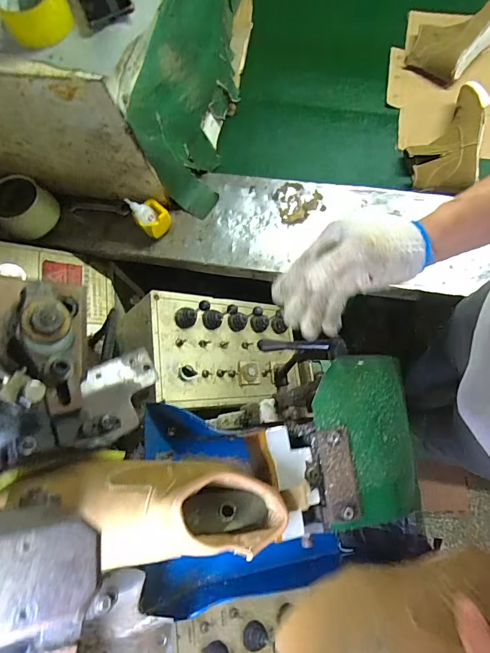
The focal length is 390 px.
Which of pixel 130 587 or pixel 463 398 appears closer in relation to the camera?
pixel 130 587

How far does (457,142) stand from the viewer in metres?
0.847

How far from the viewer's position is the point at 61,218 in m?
0.935

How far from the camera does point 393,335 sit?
1.324 metres

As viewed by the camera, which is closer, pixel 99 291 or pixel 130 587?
pixel 130 587

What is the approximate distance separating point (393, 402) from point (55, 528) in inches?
14.07

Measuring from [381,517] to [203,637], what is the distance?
42.6 centimetres

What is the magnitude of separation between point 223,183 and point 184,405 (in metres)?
0.513

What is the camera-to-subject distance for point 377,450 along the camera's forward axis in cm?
40.5

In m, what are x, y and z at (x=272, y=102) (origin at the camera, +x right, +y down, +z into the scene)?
(0.076, -0.577, 0.989)

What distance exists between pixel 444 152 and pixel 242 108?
502 mm

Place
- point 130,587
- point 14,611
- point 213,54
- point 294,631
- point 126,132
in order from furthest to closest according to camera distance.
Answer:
point 213,54, point 126,132, point 130,587, point 294,631, point 14,611

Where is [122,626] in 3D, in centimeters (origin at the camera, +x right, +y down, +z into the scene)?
(-12.2, 30.4, 41.2)

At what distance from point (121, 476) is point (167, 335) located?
0.374 meters

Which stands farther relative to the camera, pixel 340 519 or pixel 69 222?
pixel 69 222

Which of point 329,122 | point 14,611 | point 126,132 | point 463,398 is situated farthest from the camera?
point 329,122

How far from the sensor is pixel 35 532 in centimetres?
19.9

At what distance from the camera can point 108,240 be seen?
3.010 ft

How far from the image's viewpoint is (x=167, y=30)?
0.727 m

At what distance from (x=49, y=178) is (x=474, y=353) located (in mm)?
891

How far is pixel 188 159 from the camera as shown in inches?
34.49

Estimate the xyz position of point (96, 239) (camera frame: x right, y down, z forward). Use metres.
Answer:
(-0.335, -0.202, 0.920)

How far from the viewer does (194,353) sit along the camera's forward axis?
2.507 ft
